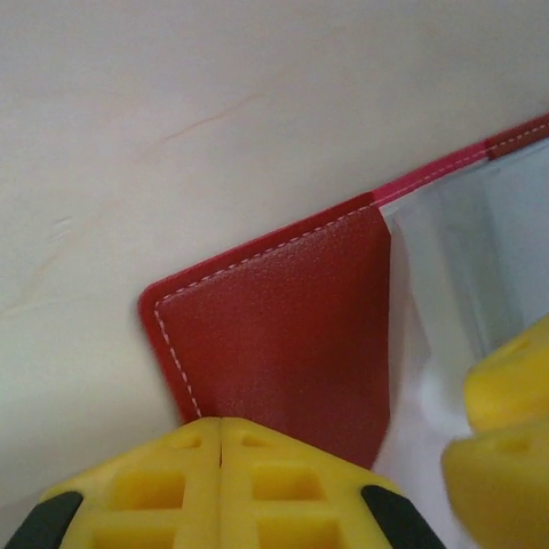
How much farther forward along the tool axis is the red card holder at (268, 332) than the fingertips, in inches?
about 0.6 in
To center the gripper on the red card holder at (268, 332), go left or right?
right
